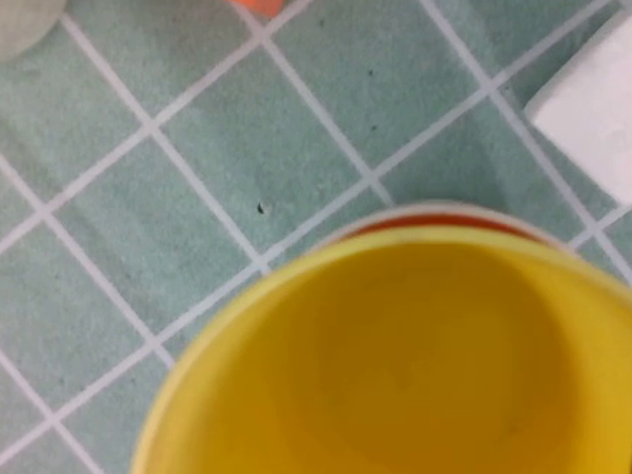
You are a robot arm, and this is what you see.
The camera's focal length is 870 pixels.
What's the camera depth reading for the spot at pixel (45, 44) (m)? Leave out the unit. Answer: 0.264
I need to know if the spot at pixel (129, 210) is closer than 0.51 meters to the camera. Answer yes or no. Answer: yes
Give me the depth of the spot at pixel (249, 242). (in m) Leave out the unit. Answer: 0.269
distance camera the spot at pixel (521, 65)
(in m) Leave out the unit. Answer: 0.250
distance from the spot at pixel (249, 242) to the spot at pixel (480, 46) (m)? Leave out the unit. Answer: 0.090
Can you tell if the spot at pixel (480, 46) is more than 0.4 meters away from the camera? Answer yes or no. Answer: no
